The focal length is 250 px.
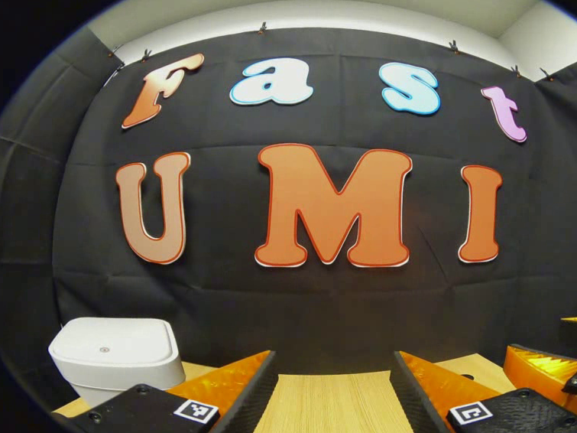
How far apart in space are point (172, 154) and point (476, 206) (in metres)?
0.83

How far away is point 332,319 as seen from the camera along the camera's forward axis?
21.32 inches

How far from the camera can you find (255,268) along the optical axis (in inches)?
22.46

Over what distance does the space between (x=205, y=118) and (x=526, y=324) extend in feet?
4.16

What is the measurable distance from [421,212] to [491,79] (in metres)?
0.67

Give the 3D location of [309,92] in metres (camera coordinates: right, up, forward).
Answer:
(0.039, 0.378, 0.578)

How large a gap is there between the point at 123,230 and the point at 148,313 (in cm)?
28.5

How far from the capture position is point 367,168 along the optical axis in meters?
0.55

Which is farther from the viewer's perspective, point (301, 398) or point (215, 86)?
point (215, 86)

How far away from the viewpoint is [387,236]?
21.17 inches

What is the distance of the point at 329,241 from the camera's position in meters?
0.55

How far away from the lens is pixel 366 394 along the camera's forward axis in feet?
1.43

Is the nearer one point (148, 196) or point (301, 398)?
point (301, 398)

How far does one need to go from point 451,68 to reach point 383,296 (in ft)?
2.75

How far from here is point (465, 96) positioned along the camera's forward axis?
52.1cm

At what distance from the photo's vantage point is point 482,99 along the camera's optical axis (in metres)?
0.51

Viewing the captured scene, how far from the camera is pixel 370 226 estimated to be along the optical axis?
21.43 inches

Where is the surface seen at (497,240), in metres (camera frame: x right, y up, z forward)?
(0.570, -0.062, 0.493)

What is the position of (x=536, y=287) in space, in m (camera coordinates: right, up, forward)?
(0.797, -0.244, 0.454)

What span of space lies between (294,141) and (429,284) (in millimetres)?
530
